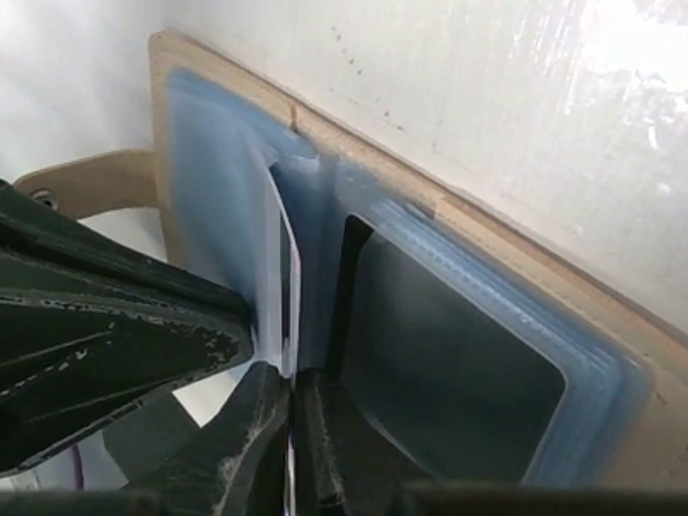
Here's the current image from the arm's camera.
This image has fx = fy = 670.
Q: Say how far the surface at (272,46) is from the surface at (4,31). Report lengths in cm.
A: 20.6cm
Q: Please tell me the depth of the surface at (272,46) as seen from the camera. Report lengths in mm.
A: 152mm
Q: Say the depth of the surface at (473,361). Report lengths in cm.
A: 13.0cm
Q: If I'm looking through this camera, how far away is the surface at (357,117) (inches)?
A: 5.4in
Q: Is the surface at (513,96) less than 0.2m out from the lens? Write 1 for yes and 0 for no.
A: 1
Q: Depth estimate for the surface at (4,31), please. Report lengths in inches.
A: 11.7in
